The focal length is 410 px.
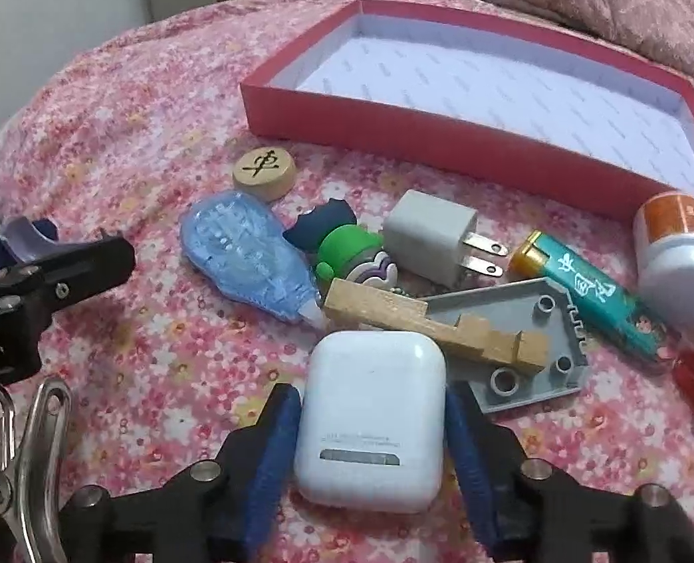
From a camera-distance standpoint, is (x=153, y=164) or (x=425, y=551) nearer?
(x=425, y=551)

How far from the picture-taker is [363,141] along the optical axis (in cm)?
19.6

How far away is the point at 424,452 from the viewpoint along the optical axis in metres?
0.10

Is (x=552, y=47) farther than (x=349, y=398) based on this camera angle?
Yes

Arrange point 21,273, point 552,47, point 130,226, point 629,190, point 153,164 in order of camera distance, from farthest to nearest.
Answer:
point 552,47, point 153,164, point 130,226, point 629,190, point 21,273

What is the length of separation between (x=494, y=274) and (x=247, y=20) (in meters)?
0.43

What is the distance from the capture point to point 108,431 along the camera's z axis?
13.0cm

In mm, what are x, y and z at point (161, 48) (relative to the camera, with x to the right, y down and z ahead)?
(-171, -210, 300)

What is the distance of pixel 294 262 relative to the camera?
15.4cm

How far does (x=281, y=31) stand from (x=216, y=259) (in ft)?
0.94

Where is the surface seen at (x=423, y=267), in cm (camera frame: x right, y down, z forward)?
(2.8, -0.5, 14.9)

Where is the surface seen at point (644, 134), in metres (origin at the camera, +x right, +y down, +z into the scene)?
(0.198, -0.101, 0.209)

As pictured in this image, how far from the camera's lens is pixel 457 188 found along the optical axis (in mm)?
185

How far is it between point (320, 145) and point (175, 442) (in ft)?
0.53

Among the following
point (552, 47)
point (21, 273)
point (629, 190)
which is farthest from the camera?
point (552, 47)

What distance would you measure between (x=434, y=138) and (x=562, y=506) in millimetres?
159

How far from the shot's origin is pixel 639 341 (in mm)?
123

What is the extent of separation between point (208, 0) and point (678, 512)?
1.63 metres

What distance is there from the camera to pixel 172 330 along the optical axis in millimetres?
153

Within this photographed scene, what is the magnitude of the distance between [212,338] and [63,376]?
0.252 feet

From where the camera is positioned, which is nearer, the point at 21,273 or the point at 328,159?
the point at 21,273

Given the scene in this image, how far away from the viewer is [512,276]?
0.505 feet

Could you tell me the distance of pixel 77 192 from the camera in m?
0.22
